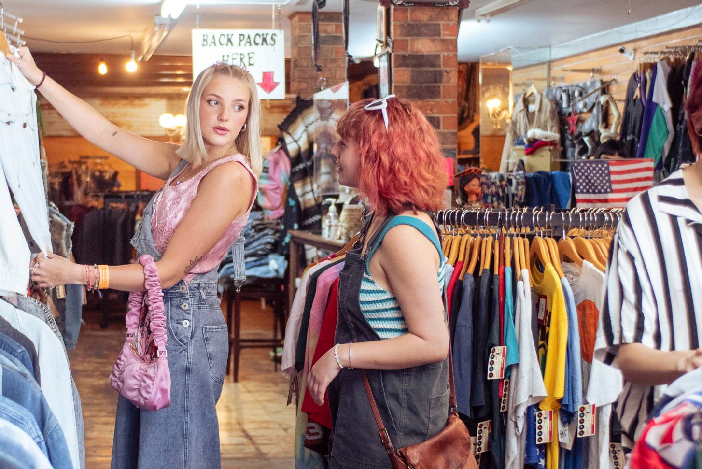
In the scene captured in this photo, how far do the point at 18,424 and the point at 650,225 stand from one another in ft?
4.17

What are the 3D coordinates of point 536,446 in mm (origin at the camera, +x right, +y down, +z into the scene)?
(532, 612, 3038)

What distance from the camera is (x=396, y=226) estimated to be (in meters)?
2.49

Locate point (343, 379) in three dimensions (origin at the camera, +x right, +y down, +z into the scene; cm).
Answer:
(-2, 36, 256)

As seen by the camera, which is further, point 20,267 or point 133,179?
point 133,179

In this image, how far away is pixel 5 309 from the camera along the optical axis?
2.31 m

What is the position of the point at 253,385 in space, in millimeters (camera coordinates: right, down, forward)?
(-684, 1052, 7222)

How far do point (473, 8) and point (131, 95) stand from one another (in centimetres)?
755

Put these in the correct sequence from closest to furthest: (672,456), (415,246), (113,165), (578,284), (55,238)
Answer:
1. (672,456)
2. (415,246)
3. (578,284)
4. (55,238)
5. (113,165)

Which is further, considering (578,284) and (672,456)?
(578,284)

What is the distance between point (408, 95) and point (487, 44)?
201cm

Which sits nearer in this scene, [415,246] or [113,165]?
[415,246]

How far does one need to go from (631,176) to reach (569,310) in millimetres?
2821

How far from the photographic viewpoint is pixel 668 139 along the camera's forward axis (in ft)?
18.5

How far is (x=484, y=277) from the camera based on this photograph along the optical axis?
309 cm

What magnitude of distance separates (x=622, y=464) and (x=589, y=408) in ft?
0.79

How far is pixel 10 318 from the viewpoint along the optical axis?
2279 mm

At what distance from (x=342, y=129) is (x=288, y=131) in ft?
13.4

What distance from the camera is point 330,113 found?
21.0 feet

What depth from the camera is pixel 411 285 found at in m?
2.45

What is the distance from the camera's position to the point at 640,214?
211 centimetres

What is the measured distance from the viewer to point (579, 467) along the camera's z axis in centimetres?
307

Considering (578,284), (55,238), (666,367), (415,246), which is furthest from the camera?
(55,238)
